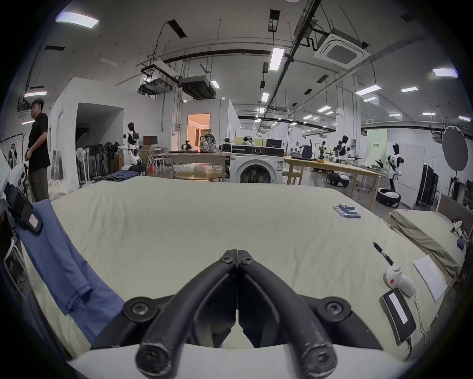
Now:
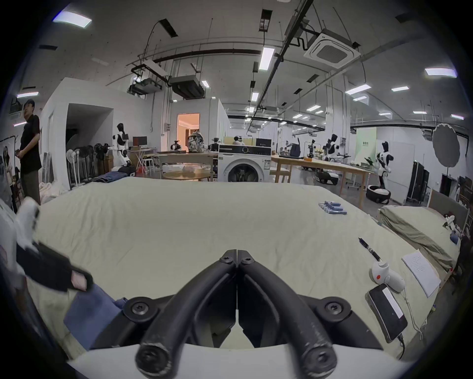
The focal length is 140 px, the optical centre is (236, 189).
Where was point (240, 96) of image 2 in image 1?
[250, 97]
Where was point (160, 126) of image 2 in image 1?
[170, 126]
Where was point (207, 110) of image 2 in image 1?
[218, 111]
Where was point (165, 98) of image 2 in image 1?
[175, 99]
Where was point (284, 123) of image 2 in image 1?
[295, 124]
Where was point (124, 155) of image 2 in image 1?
[135, 154]
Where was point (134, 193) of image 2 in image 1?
[146, 192]
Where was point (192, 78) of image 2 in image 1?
[202, 78]
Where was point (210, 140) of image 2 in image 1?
[220, 140]
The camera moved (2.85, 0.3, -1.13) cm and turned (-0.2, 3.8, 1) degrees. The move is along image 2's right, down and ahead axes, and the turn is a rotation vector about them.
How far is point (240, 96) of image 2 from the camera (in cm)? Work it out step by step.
Match in image 1: (250, 97)
Lens distortion: too large to triangulate
Depth by eye: about 756.9 cm
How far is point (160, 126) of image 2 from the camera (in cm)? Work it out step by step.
Match in image 1: (170, 126)
Lens distortion: too large to triangulate
Depth by eye: about 519.0 cm
